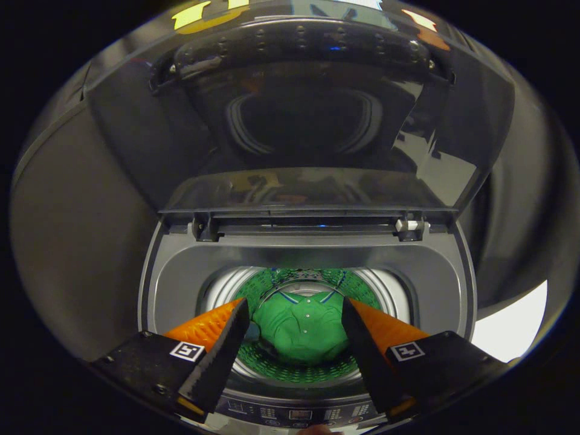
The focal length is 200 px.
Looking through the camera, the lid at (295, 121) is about 120 mm away.
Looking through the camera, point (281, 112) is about 114 mm away.
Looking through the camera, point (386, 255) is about 212 mm away.
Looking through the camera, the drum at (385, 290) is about 234 mm away.
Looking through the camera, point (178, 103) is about 101 mm away.
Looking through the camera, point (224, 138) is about 132 mm away.
